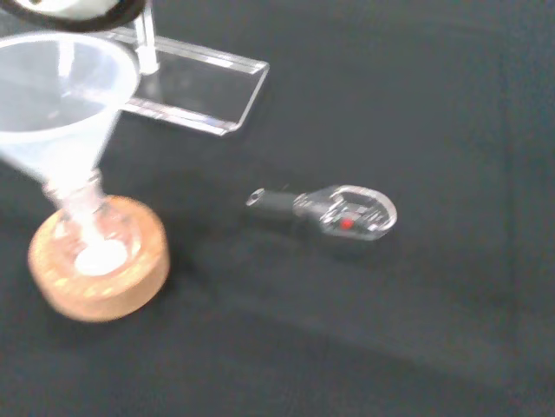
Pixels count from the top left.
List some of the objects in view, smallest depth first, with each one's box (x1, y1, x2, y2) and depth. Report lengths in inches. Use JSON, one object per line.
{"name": "clear plastic funnel", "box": [0, 32, 140, 189], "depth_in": 10.0}
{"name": "clear glass bottle", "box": [43, 170, 140, 276], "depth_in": 12.3}
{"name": "round wooden base", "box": [29, 196, 170, 321], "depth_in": 12.4}
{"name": "clear acrylic stand", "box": [98, 0, 270, 136], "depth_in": 18.9}

